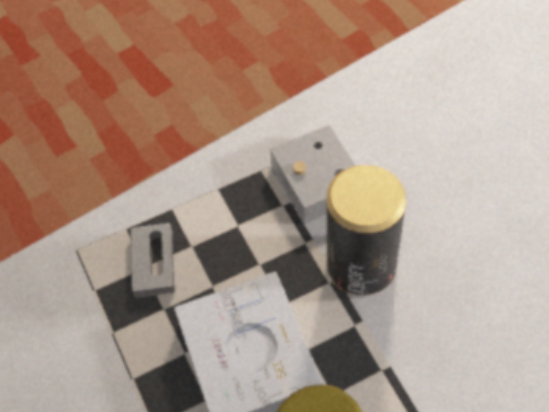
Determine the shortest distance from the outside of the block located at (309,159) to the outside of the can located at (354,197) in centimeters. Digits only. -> 3.2
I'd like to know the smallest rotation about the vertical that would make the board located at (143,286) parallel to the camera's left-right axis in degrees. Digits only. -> 83
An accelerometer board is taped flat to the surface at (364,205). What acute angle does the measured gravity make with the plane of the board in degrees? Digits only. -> 90
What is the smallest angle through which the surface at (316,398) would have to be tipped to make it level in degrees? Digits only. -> 0
